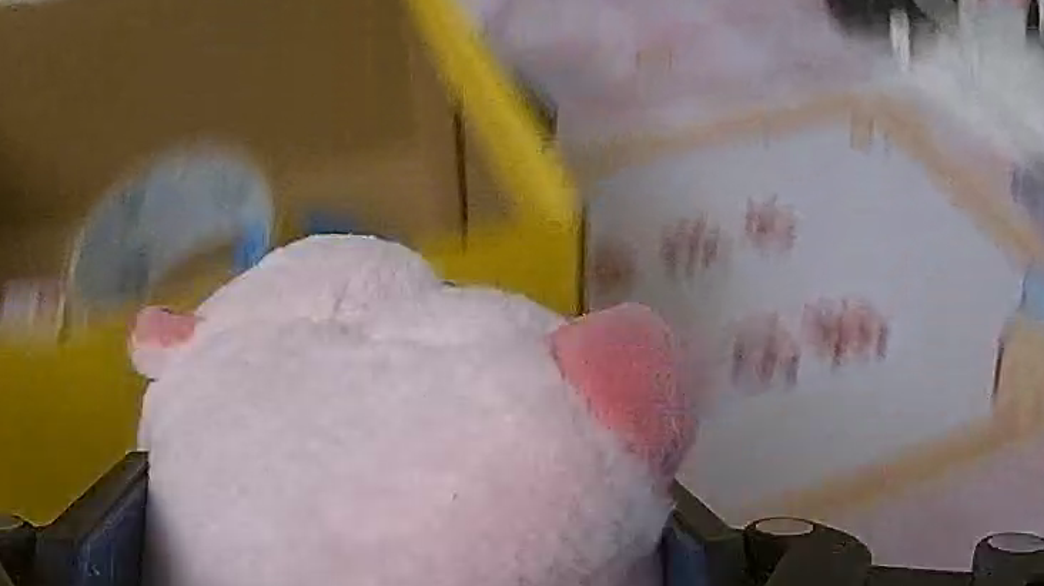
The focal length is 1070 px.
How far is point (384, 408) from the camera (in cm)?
11.0
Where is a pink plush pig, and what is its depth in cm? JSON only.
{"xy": [408, 488], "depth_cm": 10.3}
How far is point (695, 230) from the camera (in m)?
0.41
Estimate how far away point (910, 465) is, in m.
0.31
